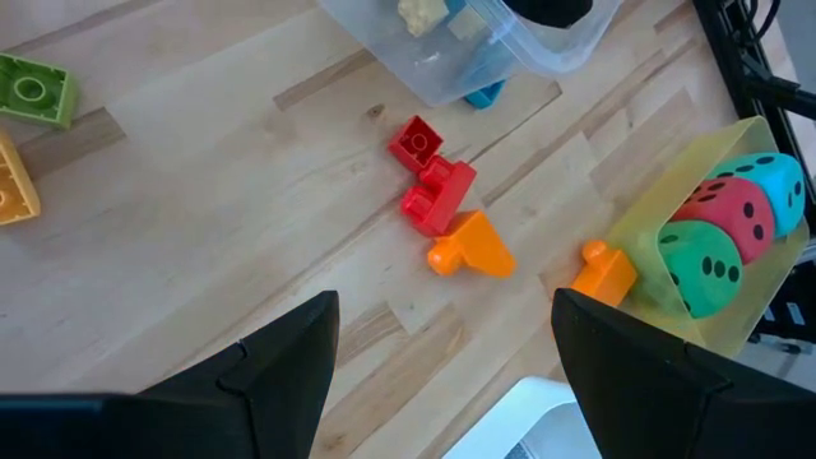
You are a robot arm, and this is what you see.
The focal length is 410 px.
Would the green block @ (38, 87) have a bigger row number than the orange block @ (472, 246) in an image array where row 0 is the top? no
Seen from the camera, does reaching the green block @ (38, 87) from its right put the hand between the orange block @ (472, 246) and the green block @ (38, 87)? yes
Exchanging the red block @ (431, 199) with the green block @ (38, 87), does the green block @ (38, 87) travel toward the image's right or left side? right
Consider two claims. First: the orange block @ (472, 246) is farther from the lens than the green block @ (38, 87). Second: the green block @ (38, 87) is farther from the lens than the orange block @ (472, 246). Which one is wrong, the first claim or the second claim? the second claim
